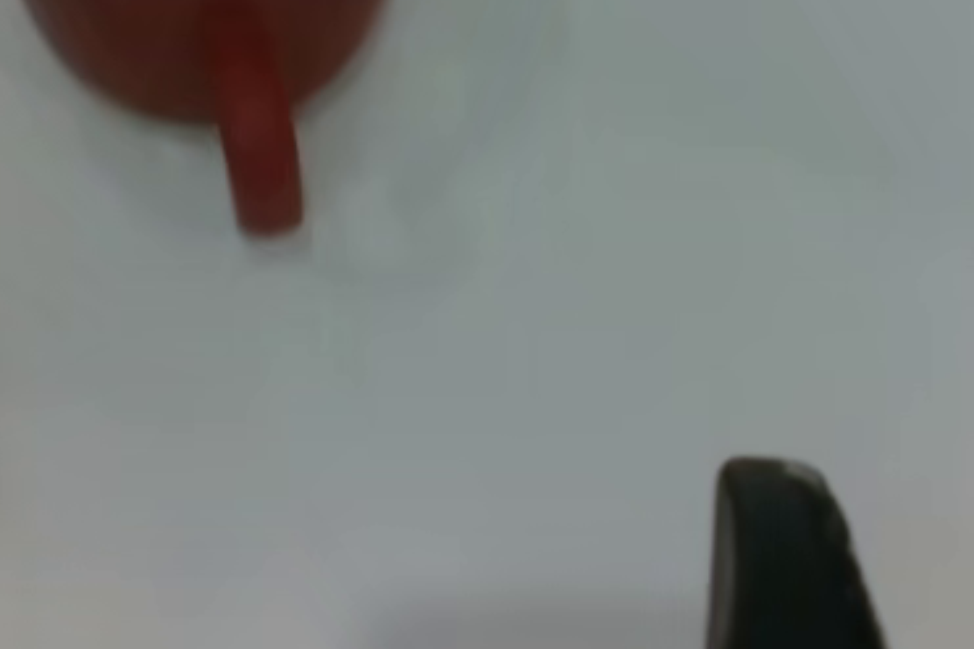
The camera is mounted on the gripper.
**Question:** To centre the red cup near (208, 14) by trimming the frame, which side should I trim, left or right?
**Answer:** Right

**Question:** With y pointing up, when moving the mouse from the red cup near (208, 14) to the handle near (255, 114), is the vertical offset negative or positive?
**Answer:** Negative

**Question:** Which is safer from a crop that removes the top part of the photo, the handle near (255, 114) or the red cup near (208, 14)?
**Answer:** The handle

